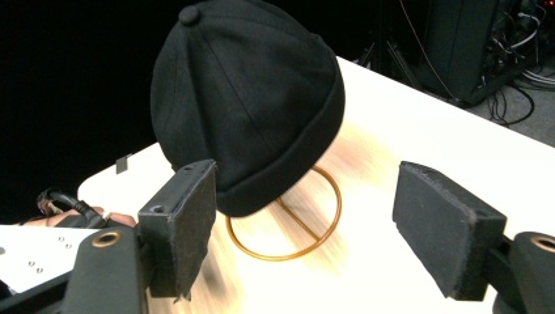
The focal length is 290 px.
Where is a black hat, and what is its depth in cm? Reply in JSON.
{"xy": [253, 98], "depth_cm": 19.1}
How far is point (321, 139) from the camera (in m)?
0.22
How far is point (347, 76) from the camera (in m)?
0.57
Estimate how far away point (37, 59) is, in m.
0.89
